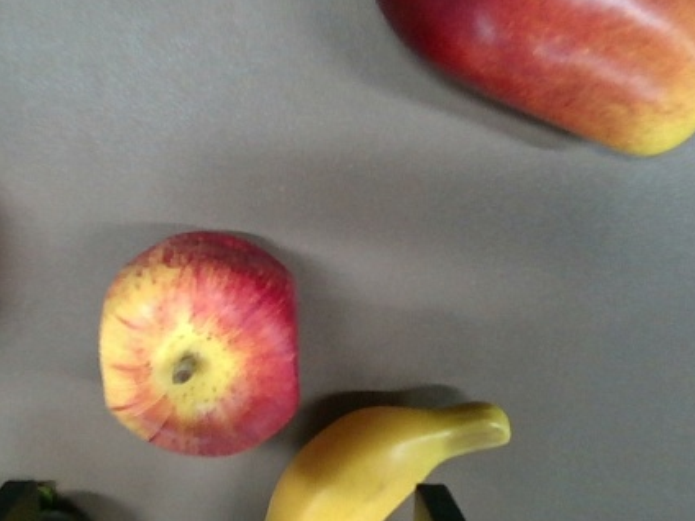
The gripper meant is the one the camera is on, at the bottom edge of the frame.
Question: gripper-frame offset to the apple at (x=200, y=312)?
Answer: 0.009 m left, 0.051 m up, 0.025 m forward

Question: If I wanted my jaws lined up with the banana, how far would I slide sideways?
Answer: 0.040 m right

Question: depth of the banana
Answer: 0.227 m

